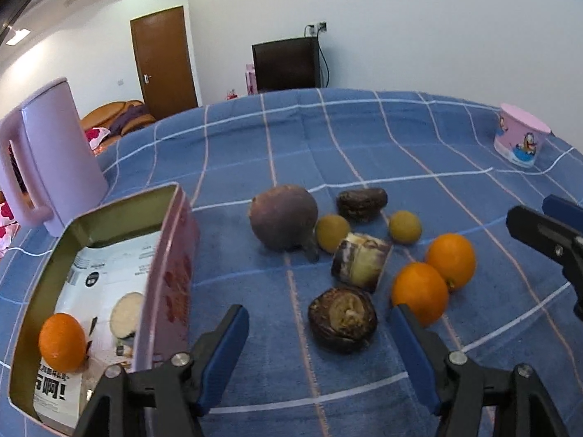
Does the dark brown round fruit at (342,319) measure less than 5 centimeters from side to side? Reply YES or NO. YES
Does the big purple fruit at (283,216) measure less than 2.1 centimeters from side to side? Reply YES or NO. NO
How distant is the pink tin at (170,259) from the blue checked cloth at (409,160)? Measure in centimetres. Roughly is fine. around 28 centimeters
